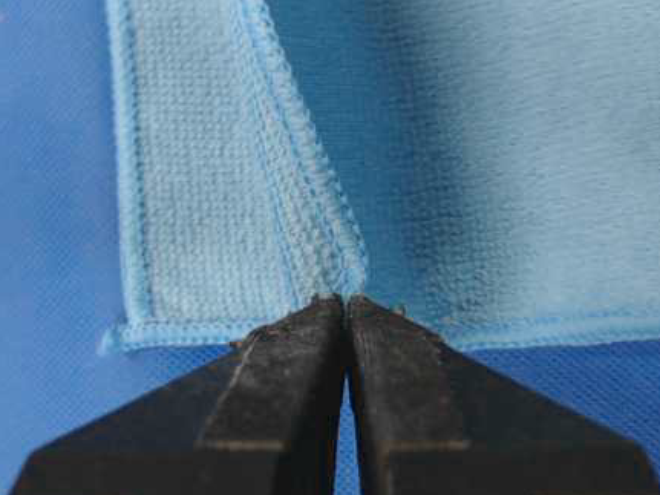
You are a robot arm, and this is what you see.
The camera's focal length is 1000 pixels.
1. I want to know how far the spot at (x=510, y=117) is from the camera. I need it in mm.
201 millimetres
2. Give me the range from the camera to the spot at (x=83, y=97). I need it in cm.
23 centimetres
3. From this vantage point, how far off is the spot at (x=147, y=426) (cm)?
9 centimetres
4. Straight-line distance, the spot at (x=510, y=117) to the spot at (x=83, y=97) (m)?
0.10 metres
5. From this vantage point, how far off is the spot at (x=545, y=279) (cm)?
20 centimetres
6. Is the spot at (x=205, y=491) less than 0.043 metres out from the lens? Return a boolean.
false
